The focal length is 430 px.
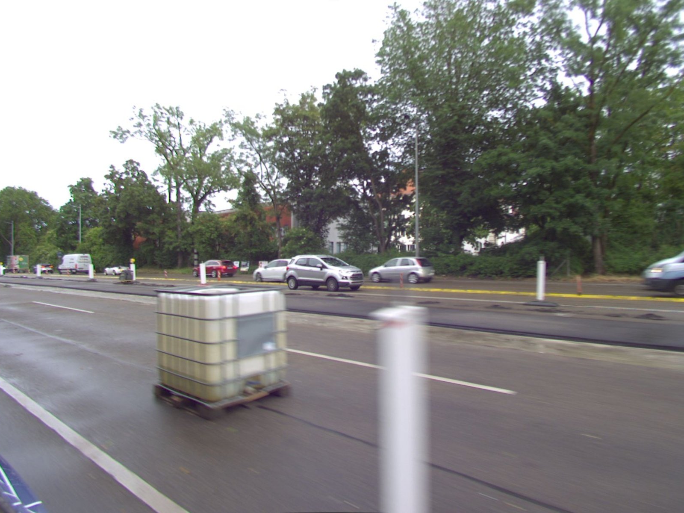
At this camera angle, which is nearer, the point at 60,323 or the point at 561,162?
the point at 60,323

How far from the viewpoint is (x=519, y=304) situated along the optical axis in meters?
13.1

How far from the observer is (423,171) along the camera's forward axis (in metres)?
29.5

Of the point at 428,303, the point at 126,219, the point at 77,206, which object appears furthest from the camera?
the point at 77,206

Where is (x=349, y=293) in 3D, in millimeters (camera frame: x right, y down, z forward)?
(324, 1595, 18920)

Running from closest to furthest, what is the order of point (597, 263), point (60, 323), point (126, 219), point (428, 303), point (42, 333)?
point (42, 333), point (60, 323), point (428, 303), point (597, 263), point (126, 219)

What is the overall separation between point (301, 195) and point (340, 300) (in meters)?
16.8

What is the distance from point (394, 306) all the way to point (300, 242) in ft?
70.7

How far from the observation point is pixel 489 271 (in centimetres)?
2382

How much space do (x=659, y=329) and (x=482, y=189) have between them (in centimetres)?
1627

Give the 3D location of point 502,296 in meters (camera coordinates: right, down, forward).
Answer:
(5.98, 1.43, 15.93)

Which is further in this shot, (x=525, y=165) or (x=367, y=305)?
(x=525, y=165)

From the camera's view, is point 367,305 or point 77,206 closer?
point 367,305

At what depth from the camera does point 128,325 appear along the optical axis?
10406 millimetres

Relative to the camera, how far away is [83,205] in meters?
65.1

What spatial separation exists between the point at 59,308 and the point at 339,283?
10.8m

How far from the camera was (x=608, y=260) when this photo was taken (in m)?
22.5

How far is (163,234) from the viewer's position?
4644cm

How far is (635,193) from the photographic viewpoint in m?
22.3

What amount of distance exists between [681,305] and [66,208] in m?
75.7

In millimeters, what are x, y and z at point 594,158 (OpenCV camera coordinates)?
(12585, -4732, 21414)

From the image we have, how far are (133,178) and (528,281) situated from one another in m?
45.6

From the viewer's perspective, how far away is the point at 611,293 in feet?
52.4
